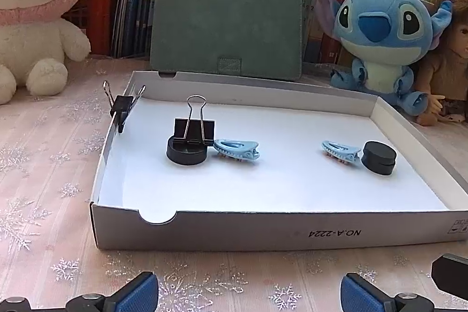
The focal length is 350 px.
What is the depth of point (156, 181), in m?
0.250
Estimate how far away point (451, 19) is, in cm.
43.3
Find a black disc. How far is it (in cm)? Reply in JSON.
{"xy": [186, 153], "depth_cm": 26.8}
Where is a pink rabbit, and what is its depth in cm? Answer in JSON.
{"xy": [24, 0], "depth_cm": 27.6}
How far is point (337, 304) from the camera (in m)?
0.195
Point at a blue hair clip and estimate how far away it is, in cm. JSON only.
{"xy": [238, 150], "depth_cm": 28.4}
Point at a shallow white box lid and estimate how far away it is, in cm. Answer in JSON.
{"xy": [282, 233], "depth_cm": 20.7}
